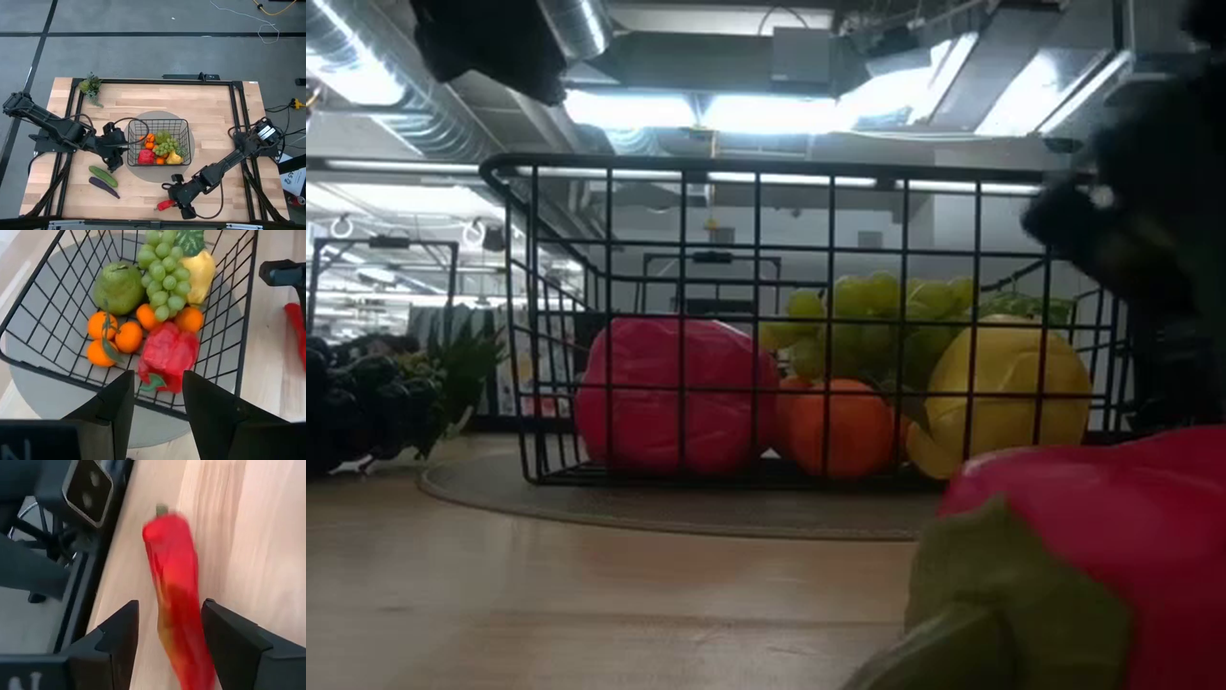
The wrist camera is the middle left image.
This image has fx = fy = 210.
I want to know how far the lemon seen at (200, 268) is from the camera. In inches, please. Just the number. 12.4
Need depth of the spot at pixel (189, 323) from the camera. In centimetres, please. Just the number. 31.2
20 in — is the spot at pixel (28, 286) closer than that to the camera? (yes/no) Yes
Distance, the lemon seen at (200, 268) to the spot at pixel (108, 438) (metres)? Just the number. 0.306
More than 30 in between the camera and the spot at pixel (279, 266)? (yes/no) No
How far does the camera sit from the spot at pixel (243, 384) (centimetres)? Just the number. 33.1
